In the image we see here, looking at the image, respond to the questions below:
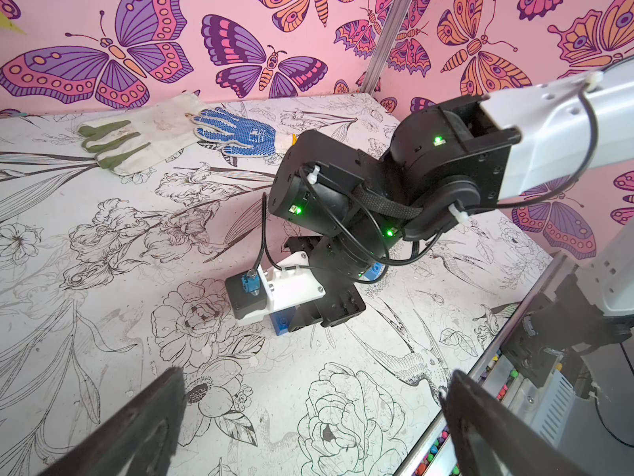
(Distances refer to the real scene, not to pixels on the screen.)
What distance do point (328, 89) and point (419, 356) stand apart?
73.7 centimetres

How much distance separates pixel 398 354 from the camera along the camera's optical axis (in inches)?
15.32

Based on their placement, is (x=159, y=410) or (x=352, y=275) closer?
(x=159, y=410)

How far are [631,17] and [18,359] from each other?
0.997 metres

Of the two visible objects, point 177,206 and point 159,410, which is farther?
point 177,206

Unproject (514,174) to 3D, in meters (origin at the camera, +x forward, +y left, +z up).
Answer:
(0.181, -0.136, 0.041)

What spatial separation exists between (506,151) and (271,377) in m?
0.319

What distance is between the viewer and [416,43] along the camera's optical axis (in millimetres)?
756

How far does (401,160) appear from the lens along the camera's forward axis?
0.211 metres

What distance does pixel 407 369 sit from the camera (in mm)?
379

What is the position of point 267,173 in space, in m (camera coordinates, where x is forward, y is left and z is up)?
(0.528, 0.097, 0.120)

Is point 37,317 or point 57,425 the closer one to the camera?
point 57,425

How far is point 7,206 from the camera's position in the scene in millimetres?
362

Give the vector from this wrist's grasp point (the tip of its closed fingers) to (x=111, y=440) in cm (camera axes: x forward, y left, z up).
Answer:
(-3.2, 5.0, 0.4)

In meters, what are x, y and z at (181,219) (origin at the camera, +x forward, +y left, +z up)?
(0.419, 0.211, 0.027)

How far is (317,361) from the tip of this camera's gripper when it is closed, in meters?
0.277

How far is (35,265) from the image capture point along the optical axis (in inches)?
12.98

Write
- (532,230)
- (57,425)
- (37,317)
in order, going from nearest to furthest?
(57,425)
(37,317)
(532,230)

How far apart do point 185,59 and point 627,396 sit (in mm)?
1005

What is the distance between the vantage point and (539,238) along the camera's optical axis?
2.183 feet

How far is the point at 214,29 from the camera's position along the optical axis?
21.28 inches

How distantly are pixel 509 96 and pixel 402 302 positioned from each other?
31.6 cm

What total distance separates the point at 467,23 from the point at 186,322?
859 mm

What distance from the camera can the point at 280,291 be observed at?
26.0 centimetres

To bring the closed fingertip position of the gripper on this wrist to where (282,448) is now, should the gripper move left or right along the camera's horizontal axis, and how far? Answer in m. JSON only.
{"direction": "left", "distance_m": 0.039}

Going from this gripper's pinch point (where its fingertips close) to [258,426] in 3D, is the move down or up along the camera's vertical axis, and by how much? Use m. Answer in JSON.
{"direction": "down", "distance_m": 0.145}

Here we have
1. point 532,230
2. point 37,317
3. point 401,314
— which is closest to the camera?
point 37,317
